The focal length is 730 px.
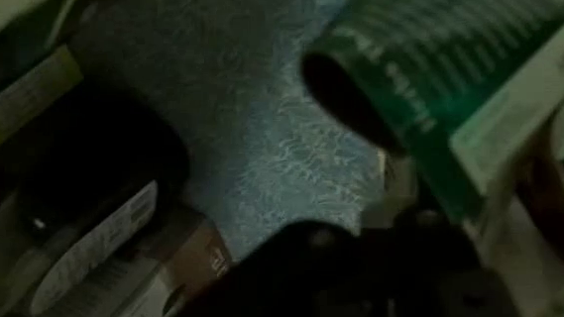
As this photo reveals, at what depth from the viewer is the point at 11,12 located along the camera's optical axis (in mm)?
121

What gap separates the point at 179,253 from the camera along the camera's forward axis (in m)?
0.442

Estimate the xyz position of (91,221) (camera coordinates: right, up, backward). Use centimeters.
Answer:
(-9.4, -3.1, -37.8)

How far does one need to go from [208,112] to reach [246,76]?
1.92 inches

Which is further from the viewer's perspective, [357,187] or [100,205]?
[100,205]

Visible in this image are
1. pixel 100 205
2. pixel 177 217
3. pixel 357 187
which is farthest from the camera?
pixel 177 217

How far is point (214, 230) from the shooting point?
0.464 meters

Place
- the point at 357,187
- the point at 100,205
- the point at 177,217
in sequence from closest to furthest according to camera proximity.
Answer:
1. the point at 357,187
2. the point at 100,205
3. the point at 177,217

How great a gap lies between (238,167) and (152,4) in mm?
102

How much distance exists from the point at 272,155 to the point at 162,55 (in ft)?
0.240

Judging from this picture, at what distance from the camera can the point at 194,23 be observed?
32.9cm

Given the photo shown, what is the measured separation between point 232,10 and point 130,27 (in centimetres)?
8.1

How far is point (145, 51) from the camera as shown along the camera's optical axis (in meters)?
0.372

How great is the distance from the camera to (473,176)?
0.128 metres

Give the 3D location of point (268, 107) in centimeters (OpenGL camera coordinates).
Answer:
(-0.6, 2.4, -34.0)

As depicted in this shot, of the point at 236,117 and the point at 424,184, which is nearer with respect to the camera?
the point at 424,184

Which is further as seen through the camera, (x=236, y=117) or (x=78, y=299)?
(x=78, y=299)

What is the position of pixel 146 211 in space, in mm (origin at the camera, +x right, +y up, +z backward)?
(-74, -29, -415)

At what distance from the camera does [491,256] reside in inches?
5.50

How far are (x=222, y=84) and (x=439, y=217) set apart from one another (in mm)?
235

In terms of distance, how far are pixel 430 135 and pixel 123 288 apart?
0.315 meters

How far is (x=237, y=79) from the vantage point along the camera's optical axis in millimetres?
339

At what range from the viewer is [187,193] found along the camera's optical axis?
1.486 feet
